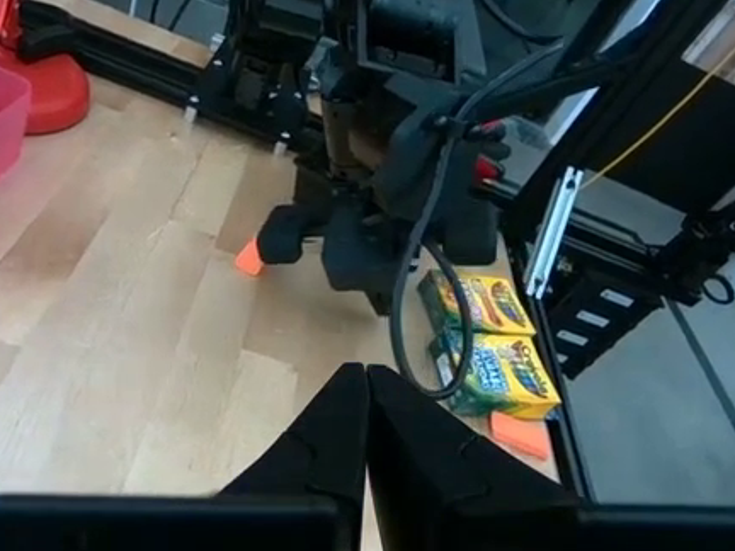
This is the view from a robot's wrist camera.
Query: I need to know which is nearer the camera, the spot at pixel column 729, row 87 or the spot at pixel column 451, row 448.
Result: The spot at pixel column 451, row 448
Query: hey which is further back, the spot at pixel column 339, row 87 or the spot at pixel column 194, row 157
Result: The spot at pixel column 194, row 157
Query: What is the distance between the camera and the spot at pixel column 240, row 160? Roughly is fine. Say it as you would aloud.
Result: Five hundred ninety-one millimetres
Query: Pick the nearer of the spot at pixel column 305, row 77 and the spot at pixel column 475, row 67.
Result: The spot at pixel column 475, row 67
